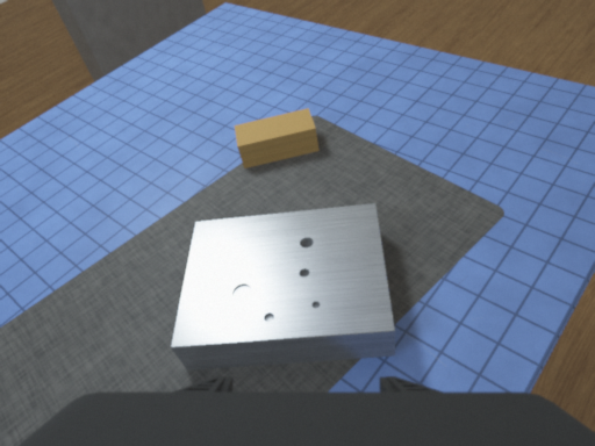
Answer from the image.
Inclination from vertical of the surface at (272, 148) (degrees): 0
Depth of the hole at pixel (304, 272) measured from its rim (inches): 0.2
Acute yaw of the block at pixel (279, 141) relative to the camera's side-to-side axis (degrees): 10
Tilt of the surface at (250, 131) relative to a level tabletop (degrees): 0
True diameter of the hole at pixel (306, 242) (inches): 0.5
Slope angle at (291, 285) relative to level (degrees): 0
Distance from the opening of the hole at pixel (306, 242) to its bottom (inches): 0.3
